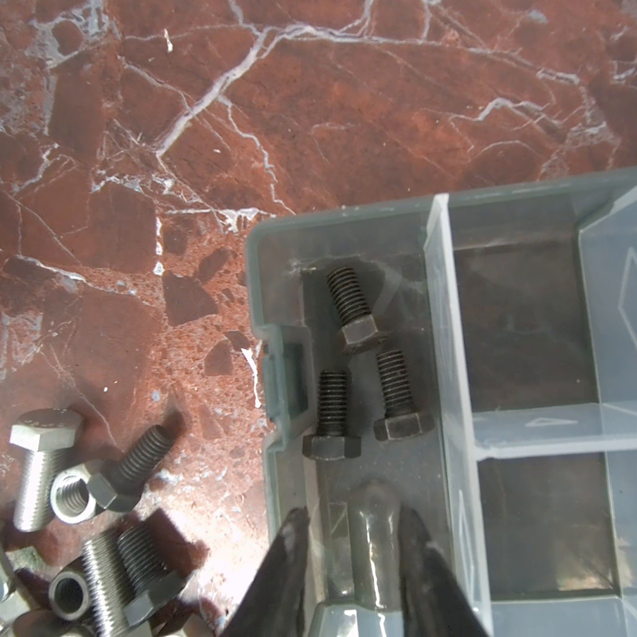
<question>In which horizontal direction in the image should the gripper be moved to increase its clearance from the black bolt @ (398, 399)?</question>
<answer>left</answer>
<question>How must the dark screw @ (331, 445) translate in the camera frame (left/right, up/down, forward/back) to arrive where the black bolt @ (398, 399) is? Measure in inches. No need to be exact. Count right and down and forward as positive.</question>
<answer>[1, -1, 0]</answer>
